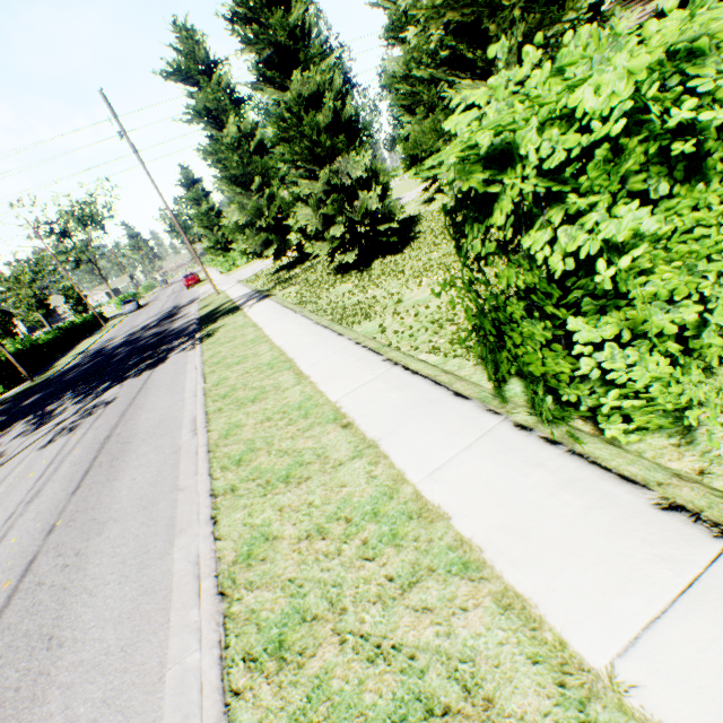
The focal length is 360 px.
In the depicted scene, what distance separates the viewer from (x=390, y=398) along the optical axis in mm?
4840

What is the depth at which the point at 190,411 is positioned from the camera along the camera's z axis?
7.61m

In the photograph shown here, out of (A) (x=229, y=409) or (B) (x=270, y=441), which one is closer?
(B) (x=270, y=441)

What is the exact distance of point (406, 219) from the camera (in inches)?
825

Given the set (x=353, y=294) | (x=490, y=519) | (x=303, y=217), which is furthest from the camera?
(x=303, y=217)

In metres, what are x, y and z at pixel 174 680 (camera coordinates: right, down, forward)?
(-1.43, 2.43, 2.76)

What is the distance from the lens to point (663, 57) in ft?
5.81

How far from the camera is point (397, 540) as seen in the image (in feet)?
9.60

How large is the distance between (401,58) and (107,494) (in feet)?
74.6

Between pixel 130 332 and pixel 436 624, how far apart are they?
29.4m

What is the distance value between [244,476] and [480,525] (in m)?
2.99

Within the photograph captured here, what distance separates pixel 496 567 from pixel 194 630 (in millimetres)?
2561

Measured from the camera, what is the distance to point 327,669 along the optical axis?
7.59ft

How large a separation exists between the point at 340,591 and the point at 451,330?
4.26m

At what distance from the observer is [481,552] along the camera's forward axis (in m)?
2.58

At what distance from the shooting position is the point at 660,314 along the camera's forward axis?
236cm

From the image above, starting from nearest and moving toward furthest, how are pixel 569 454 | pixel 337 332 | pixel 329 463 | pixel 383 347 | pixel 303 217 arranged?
pixel 569 454 → pixel 329 463 → pixel 383 347 → pixel 337 332 → pixel 303 217

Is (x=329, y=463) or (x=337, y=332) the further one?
(x=337, y=332)

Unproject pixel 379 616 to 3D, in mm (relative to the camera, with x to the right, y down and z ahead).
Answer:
(120, 1742, 2473)

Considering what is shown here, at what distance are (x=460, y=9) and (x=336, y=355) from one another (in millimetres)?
8032

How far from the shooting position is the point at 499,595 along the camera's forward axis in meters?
2.30

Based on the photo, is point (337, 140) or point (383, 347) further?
point (337, 140)

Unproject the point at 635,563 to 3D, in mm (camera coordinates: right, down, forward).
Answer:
(1650, 1215, 2178)
